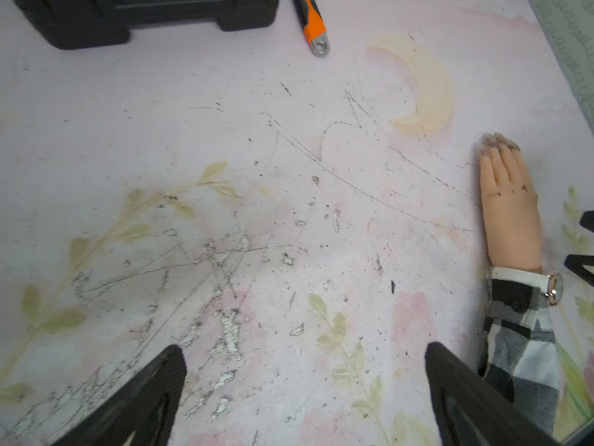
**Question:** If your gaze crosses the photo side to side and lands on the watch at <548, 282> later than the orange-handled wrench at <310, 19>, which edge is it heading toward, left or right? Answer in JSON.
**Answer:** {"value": "right"}

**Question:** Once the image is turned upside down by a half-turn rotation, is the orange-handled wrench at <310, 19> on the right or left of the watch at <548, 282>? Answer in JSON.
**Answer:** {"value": "right"}

